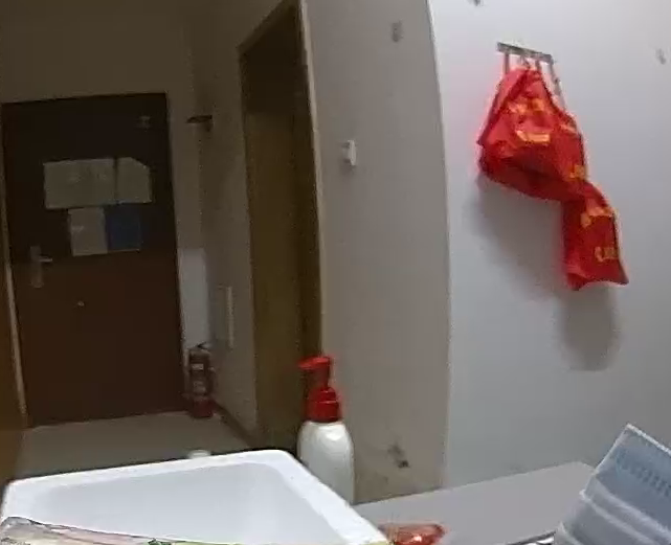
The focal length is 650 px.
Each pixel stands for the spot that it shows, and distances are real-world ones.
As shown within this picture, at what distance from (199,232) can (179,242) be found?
141 mm

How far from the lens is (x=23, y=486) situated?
0.328 metres

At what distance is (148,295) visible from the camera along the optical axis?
3.910m

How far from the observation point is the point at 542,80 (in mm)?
1670

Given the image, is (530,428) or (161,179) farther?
(161,179)

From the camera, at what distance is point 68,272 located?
12.170 ft

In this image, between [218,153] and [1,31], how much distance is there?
5.404ft

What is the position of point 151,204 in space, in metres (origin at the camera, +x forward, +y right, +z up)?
(3.911, -1.119, 0.448)

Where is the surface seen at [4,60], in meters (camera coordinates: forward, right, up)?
(3.529, -1.930, 1.449)

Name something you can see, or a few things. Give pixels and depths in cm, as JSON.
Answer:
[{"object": "grey tabletop", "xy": [482, 499], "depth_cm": 72.0}, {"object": "single white foam box", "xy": [178, 494], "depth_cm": 35.9}]

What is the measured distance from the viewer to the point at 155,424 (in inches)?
146.03

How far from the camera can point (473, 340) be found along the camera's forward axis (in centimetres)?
165.6

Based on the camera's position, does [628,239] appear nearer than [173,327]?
Yes

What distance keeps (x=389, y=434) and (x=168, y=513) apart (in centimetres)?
162.2

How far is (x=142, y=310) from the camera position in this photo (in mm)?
3899

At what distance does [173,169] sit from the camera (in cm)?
396.0

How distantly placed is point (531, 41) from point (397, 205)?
64.6 centimetres

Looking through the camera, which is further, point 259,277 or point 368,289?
point 259,277
